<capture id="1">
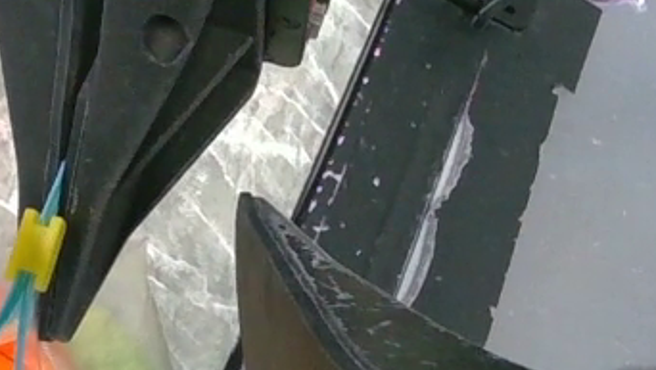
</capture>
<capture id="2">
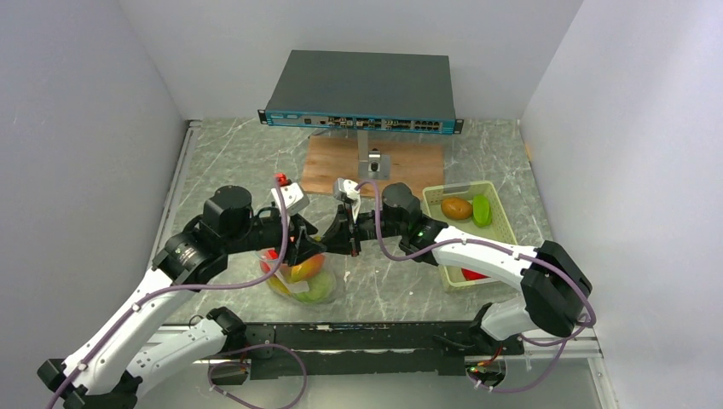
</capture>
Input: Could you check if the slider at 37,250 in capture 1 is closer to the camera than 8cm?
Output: No
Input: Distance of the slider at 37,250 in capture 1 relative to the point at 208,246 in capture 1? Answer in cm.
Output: 27.8cm
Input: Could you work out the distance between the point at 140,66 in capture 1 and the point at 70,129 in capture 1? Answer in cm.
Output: 2.3cm
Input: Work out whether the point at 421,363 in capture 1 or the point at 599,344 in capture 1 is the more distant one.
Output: The point at 599,344 in capture 1
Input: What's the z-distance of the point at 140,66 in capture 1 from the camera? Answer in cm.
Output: 14.2cm
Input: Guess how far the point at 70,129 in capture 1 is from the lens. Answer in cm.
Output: 15.3cm
